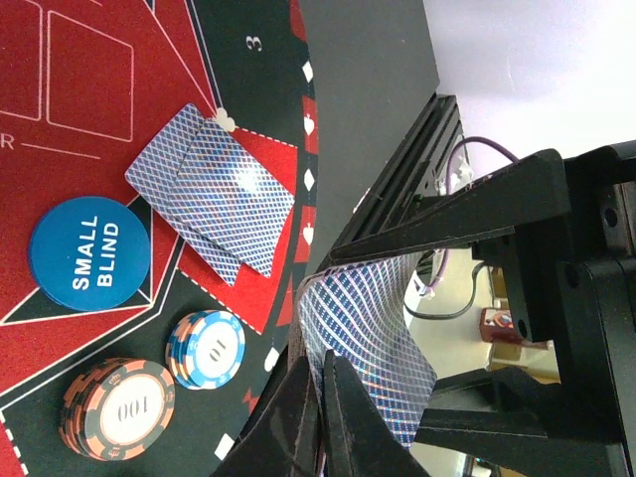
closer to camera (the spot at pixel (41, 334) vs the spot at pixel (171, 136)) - the spot at pixel (41, 334)
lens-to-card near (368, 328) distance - 0.13 m
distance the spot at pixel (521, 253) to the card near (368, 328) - 0.07 m
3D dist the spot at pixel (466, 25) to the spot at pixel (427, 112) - 0.13 m
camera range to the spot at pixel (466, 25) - 0.56 m
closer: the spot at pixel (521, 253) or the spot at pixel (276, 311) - the spot at pixel (521, 253)
